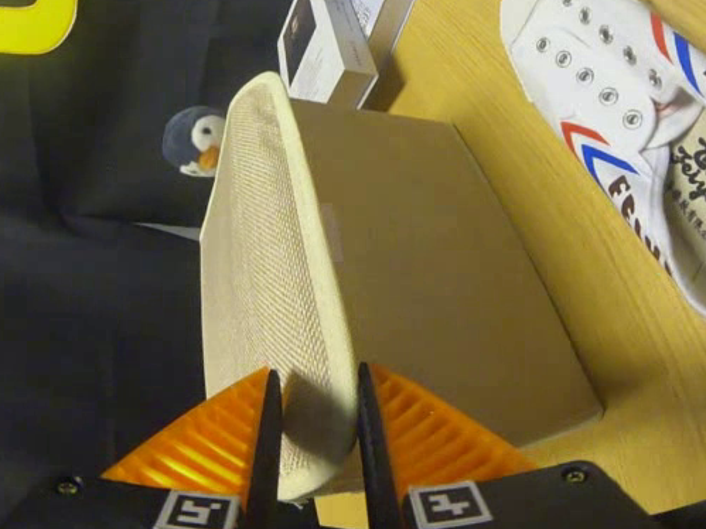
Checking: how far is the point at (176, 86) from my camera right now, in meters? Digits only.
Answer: 0.845
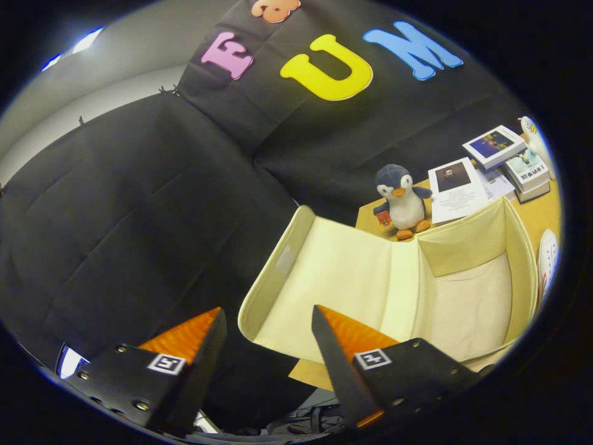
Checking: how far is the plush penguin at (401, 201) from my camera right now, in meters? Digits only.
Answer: 0.500
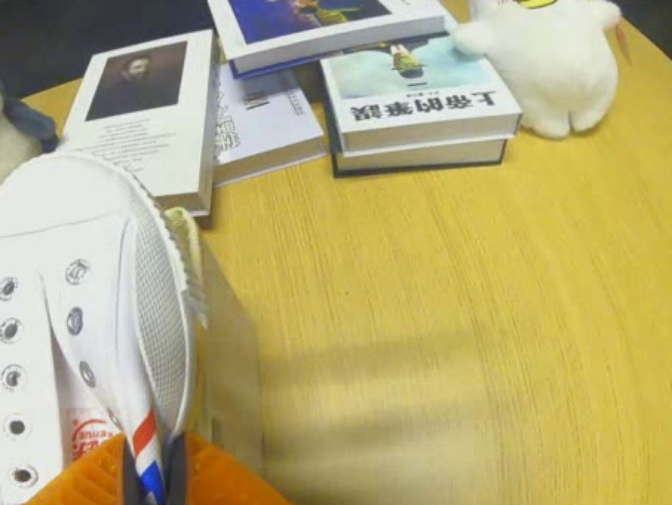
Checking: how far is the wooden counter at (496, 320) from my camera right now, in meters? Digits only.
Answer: 0.385
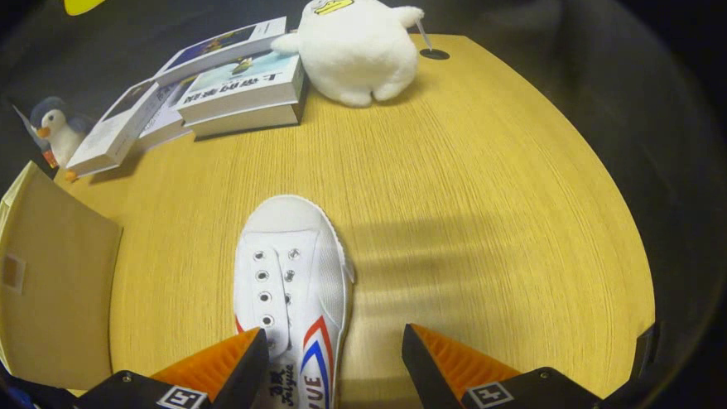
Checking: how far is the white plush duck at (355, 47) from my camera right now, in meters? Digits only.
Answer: 0.262
